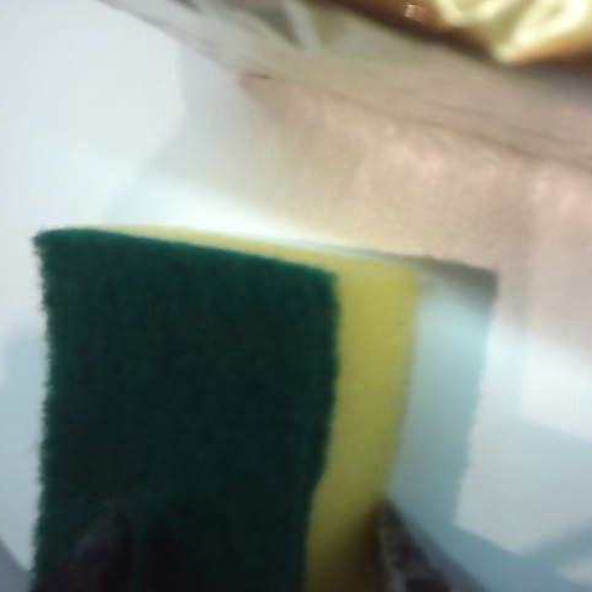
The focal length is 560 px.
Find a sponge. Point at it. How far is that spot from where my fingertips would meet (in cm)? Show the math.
Where the fingertips would meet: at (259, 512), depth ≈ 9.6 cm
Sponge: at (226, 391), depth ≈ 8.7 cm
Forward = object depth - fingertip depth = 8.7 - 9.6 = -0.9 cm
Right of the fingertips ≈ -0.4 cm
Down from the fingertips ≈ -2.2 cm
Distance = √(forward² + right² + down²) = √((-0.9)² + (-0.4)² + (-2.2)²) = 2.4 cm
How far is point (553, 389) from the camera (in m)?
0.082
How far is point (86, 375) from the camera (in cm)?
10.3
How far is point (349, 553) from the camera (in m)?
0.092
